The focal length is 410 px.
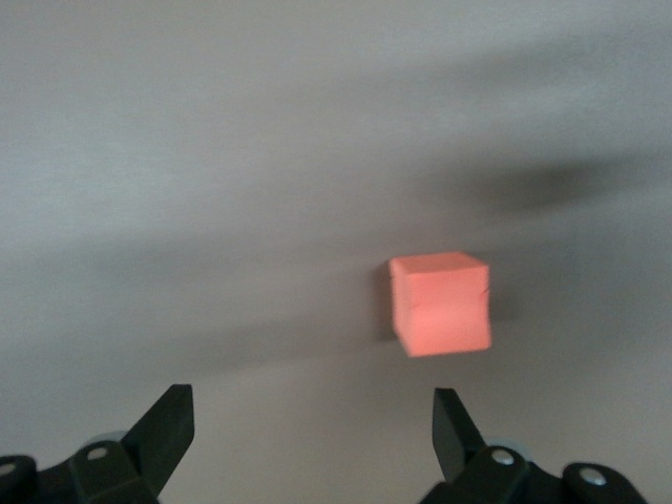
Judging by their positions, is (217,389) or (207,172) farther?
(217,389)

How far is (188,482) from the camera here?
0.37 metres

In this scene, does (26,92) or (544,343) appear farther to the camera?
(544,343)

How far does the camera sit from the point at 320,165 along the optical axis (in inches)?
12.62

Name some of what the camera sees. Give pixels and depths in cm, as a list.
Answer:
- orange block [441,305]: 28.4 cm

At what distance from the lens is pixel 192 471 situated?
369mm

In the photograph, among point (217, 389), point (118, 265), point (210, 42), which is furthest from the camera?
point (217, 389)

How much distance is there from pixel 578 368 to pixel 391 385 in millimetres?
169

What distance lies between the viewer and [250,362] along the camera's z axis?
351 mm

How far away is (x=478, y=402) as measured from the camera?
36.6 centimetres

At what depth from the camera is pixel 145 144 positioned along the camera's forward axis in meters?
0.31

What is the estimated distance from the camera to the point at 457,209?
1.088ft

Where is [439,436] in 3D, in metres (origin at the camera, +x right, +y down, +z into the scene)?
(0.035, 0.063, 0.141)

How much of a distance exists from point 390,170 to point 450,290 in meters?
0.11

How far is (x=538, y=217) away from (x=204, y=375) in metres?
0.31

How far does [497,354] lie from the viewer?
35.8 cm

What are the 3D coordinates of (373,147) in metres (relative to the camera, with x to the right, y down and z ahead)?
(0.027, -0.086, 0.319)

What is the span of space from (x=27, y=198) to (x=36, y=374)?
0.15 meters
